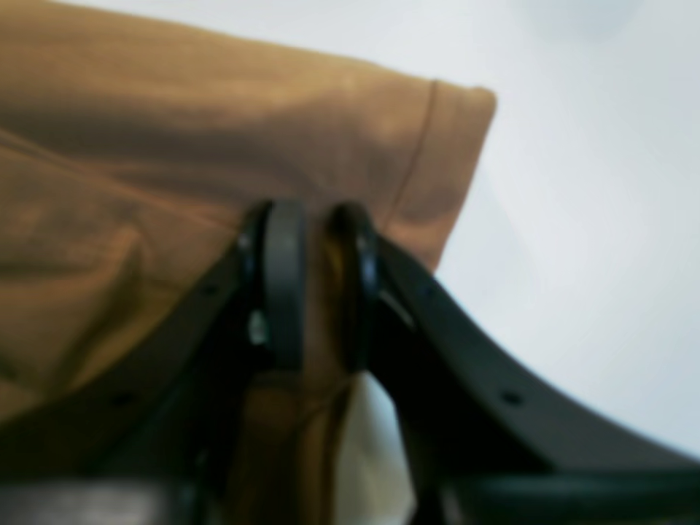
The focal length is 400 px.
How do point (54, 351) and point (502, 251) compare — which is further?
point (502, 251)

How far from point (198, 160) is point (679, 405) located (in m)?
0.194

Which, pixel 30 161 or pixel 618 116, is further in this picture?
pixel 618 116

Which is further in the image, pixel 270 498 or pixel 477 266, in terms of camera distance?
pixel 477 266

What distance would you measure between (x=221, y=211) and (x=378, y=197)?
4.8cm

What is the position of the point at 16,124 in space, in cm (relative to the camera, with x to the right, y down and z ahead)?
(-9.1, -3.8, 10.1)

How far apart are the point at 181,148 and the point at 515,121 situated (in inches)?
5.23

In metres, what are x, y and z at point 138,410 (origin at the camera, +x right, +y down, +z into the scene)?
(-0.029, 0.020, 0.052)

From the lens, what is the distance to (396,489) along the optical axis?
0.407 feet

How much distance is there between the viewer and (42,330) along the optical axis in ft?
0.319

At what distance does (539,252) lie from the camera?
0.159 m

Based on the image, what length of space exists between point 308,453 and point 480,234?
0.098m

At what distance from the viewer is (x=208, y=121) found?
11.0 cm

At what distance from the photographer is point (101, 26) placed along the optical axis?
11.1 centimetres

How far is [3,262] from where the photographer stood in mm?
98

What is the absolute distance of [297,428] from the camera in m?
0.108

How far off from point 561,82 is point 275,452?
18.7cm

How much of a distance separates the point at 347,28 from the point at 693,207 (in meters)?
0.168

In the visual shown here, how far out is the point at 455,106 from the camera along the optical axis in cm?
13.1

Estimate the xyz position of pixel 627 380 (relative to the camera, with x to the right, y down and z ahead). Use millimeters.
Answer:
(103, 44, 157)

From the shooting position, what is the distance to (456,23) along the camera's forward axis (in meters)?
0.174
